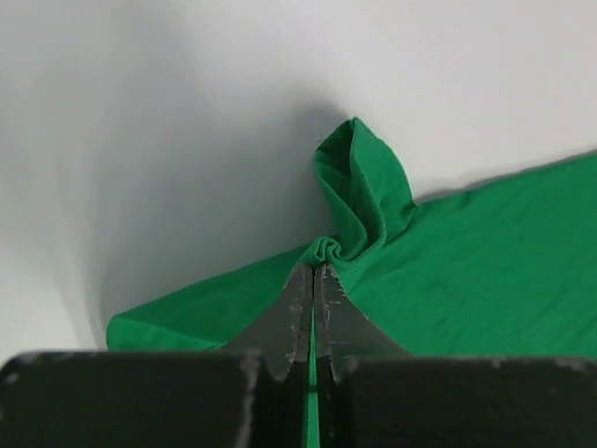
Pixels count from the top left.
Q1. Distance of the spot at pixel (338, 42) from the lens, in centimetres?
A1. 24.1 cm

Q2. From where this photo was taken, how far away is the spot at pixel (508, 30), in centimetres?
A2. 27.7 cm

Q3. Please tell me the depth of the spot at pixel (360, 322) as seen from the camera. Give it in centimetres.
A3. 9.5 cm

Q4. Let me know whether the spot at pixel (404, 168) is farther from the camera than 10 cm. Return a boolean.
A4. true

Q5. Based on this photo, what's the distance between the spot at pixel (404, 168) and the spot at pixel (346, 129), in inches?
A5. 1.9 in

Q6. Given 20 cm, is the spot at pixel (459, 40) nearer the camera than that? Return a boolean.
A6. false

